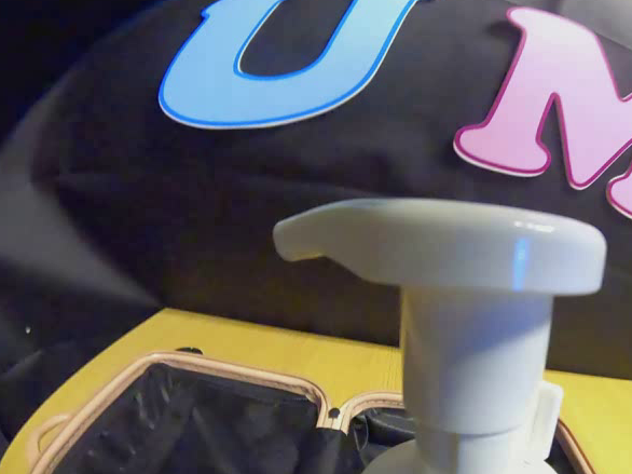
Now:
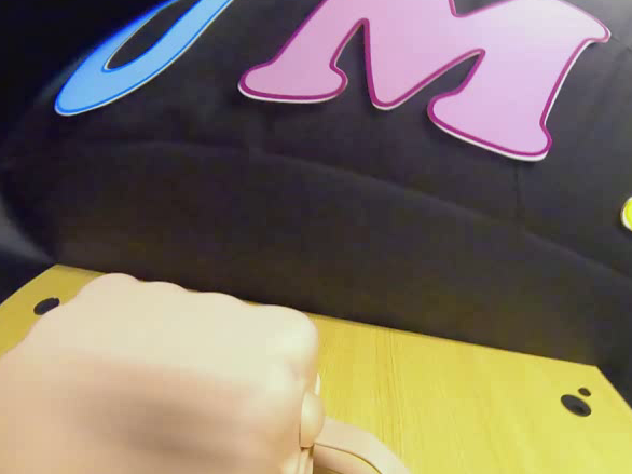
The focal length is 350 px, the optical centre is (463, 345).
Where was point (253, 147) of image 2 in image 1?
hidden
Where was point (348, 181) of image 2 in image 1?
hidden
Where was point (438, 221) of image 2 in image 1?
hidden
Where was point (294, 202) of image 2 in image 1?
hidden
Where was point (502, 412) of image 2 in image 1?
out of view
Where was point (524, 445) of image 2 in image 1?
out of view
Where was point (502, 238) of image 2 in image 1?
out of view
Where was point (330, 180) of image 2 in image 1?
hidden
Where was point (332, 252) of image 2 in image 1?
hidden
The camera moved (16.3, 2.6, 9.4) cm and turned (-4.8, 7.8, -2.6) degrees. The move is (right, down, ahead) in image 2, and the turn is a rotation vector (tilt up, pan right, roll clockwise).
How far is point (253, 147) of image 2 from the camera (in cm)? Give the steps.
Same point in image 1: hidden, so can't triangulate
Estimated depth ≈ 26.3 cm
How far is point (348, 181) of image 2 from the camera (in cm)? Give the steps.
Same point in image 1: hidden, so can't triangulate
Estimated depth ≈ 33.3 cm
